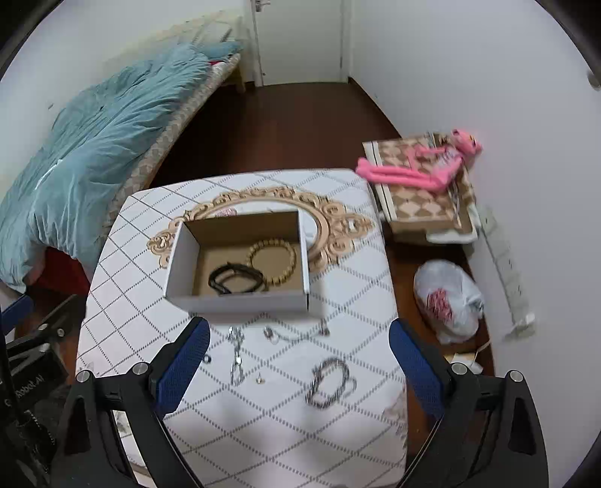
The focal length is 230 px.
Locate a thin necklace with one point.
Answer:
(269,333)

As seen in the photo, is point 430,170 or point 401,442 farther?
point 430,170

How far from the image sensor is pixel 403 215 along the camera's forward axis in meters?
0.686

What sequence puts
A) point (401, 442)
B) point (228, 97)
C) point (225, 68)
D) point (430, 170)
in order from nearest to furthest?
point (401, 442) → point (430, 170) → point (225, 68) → point (228, 97)

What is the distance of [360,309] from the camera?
309mm

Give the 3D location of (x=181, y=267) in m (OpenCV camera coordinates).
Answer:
(-0.169, 0.017, 0.302)

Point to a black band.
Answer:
[235, 280]

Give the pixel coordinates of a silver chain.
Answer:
(236, 355)

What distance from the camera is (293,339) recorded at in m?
0.293

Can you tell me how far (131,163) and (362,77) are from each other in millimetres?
1958

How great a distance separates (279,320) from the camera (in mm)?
307

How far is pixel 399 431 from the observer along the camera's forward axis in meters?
0.217

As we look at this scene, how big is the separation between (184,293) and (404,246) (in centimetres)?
82.4

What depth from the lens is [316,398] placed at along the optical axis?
252 millimetres

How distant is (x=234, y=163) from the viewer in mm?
1198

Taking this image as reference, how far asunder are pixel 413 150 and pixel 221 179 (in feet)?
2.510

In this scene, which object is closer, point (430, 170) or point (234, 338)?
point (234, 338)

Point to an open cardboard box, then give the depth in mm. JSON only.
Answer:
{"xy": [176, 258], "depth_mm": 289}

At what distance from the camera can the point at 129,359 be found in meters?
0.272

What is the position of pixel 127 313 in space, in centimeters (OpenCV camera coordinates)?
(-29.7, 10.0, 31.3)

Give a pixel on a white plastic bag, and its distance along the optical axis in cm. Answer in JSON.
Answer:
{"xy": [446, 300], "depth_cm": 56.6}

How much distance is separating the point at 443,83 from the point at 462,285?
2.689ft

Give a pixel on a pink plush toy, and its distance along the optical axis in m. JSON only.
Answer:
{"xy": [443, 178], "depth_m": 0.599}
